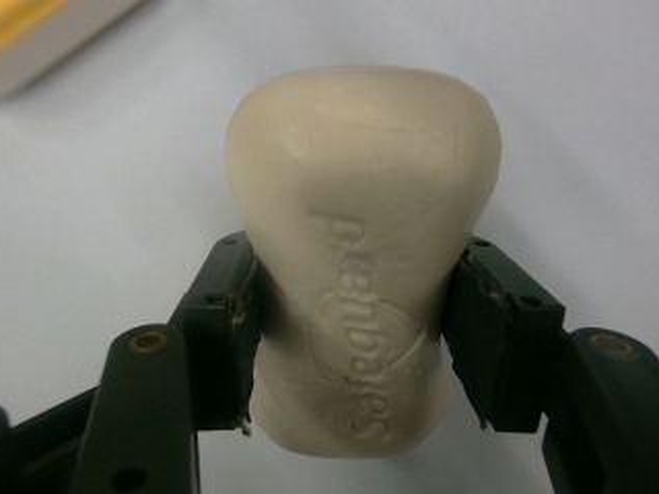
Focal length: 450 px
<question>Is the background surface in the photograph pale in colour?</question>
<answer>Yes, it is pale.</answer>
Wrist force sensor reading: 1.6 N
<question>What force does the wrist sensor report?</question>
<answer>The wrist sensor reports a force of 1.6 N.</answer>
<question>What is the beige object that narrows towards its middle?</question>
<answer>It is a bar of soap.</answer>
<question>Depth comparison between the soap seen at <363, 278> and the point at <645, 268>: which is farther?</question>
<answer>The point at <645, 268></answer>
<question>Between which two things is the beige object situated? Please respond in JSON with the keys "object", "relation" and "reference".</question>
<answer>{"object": "beige object", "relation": "between", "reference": "two black gripper fingers"}</answer>
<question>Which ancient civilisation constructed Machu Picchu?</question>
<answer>The Inca civilisation.</answer>
